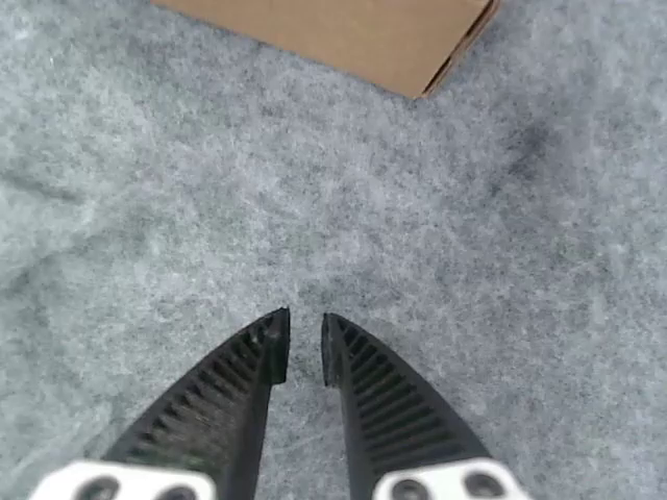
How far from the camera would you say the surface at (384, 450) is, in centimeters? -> About 8.4 centimeters from the camera.
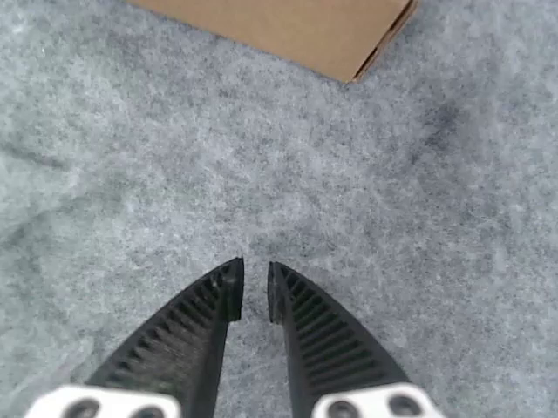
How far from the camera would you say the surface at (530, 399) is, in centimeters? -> About 15.0 centimeters from the camera.
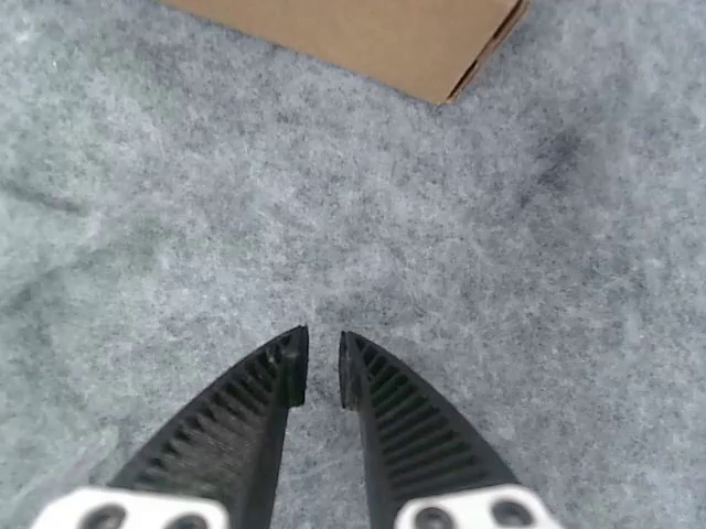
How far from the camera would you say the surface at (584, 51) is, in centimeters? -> About 15.8 centimeters from the camera.
